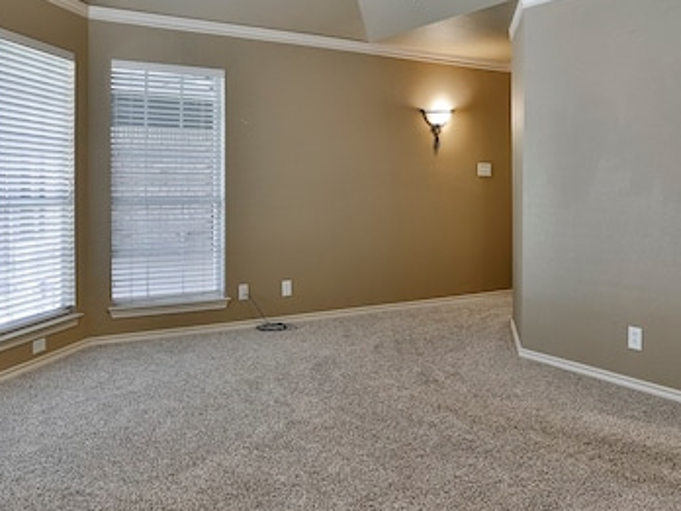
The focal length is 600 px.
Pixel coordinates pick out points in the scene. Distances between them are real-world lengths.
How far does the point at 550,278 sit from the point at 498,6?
1.97 meters

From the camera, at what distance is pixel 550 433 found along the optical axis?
10.3 feet

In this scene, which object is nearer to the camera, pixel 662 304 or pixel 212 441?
pixel 212 441

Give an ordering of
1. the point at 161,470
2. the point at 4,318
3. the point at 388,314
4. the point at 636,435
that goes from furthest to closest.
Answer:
the point at 388,314 → the point at 4,318 → the point at 636,435 → the point at 161,470

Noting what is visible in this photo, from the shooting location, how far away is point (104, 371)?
3.96 metres

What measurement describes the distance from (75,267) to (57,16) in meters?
1.79

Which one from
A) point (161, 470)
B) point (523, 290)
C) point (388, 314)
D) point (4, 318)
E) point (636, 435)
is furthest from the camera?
point (388, 314)

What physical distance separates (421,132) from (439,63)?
724mm

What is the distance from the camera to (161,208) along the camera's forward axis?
4756 mm

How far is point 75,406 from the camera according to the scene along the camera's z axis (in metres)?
3.34

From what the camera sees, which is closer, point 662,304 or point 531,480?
point 531,480

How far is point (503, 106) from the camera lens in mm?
6414

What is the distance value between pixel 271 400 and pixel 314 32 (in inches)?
127

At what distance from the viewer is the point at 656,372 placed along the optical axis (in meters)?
3.75

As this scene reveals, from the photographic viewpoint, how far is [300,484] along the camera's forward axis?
2.56 metres

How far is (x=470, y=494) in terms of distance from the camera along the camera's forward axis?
251cm

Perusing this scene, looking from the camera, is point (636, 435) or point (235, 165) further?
point (235, 165)

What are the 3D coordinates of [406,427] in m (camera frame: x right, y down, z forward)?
(0.32, 0.85, 3.17)

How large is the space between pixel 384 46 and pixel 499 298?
9.30ft

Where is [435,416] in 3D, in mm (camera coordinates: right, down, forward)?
(492, 833, 3330)

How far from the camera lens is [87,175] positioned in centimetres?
440

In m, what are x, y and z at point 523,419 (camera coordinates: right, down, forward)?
(0.94, 0.84, 3.31)

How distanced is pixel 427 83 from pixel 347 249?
1.85 meters
